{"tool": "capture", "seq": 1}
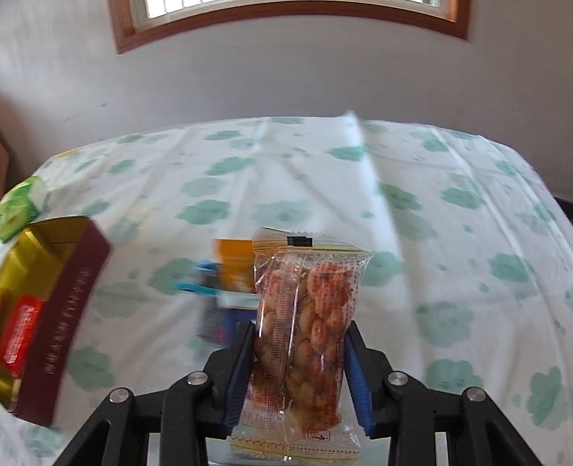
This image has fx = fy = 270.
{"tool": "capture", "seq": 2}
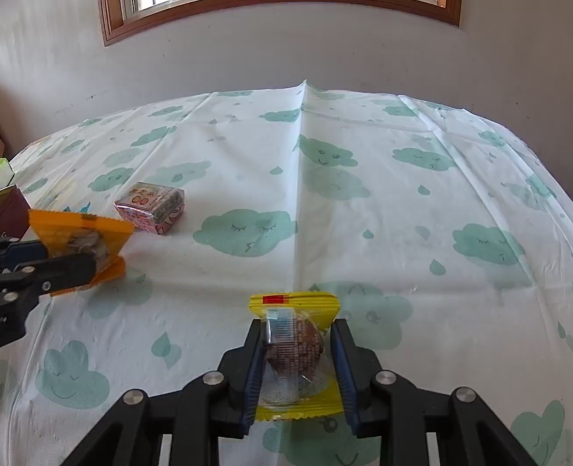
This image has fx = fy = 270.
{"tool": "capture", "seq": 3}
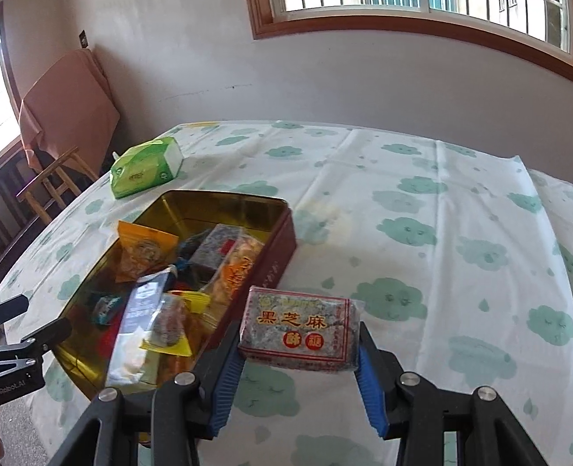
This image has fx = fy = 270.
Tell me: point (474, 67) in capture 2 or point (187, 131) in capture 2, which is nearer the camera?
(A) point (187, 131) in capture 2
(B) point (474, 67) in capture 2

A

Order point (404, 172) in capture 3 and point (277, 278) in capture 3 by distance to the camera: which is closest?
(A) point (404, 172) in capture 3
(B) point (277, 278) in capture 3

B

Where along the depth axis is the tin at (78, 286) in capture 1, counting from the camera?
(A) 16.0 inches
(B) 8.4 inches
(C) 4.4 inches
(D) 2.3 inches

B

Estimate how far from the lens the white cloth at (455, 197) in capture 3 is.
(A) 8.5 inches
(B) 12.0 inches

B

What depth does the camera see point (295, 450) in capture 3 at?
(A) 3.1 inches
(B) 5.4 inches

B

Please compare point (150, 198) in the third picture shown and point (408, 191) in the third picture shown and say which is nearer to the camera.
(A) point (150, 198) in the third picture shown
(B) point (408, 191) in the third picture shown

B

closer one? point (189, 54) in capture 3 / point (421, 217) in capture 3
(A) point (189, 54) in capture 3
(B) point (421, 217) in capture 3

B

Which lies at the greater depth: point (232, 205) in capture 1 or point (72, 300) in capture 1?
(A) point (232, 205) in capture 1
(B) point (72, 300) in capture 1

A

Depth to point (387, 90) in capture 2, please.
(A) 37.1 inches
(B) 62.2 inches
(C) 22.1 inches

A

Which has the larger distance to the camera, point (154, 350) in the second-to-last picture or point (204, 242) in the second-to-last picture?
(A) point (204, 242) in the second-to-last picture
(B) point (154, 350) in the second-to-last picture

A

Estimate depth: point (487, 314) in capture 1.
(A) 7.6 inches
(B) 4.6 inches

A

